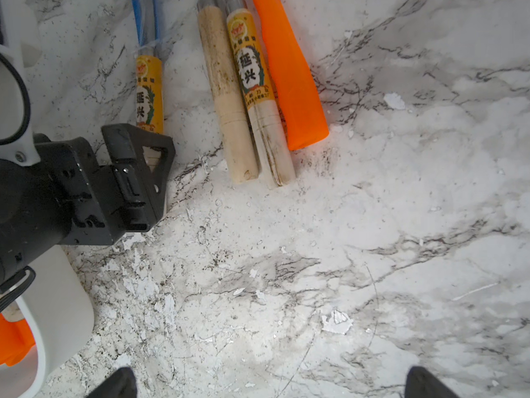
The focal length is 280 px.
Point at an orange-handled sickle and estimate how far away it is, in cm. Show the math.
Position in the image: (298, 96)
Opposite edges: (269, 64), (303, 55)
Apparent span = √((303 − 269)² + (64 − 55)²) = 35 px
True span ≈ 2.6 cm
Depth = focal length × true span / apparent span = 280 × 2.6 / 35 = 20.8 cm
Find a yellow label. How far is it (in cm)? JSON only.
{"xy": [245, 42], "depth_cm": 20.8}
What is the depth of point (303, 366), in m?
0.253
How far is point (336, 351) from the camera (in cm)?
24.3
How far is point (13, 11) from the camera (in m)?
0.150
